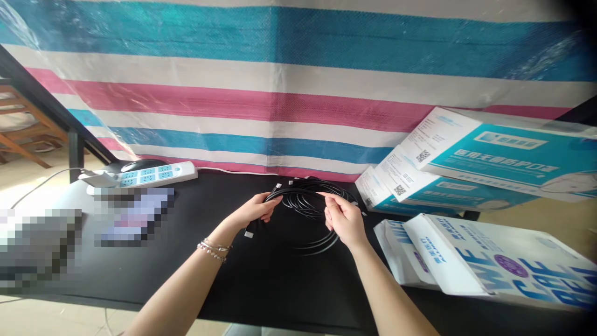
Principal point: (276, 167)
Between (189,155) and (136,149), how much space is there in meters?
0.183

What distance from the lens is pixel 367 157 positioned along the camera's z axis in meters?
0.414

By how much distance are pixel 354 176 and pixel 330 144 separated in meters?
0.197

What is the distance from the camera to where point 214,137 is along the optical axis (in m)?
0.396

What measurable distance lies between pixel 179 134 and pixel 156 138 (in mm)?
85

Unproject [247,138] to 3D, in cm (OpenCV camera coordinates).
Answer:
(-7.7, -10.2, 38.6)

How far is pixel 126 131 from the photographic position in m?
0.401

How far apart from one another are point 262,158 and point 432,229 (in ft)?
1.322

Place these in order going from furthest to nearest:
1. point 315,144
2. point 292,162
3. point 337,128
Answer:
point 292,162 → point 315,144 → point 337,128

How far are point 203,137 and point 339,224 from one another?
16.27 inches

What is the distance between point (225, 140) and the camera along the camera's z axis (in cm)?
40.4

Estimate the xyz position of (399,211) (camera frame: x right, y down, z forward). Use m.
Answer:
(0.310, 0.147, 0.367)

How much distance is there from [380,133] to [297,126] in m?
0.198

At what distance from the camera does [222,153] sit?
44.4cm

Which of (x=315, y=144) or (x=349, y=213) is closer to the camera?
(x=349, y=213)

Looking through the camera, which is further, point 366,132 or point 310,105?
point 366,132

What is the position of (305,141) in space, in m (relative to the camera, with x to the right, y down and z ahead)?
(0.078, -0.092, 0.394)

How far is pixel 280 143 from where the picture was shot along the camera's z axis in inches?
15.68

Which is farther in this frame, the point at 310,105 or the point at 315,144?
the point at 315,144

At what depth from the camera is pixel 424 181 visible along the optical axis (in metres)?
0.263

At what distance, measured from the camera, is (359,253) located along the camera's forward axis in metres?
0.221

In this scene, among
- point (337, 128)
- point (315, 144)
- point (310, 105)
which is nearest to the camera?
point (310, 105)

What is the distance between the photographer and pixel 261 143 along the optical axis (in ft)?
1.297
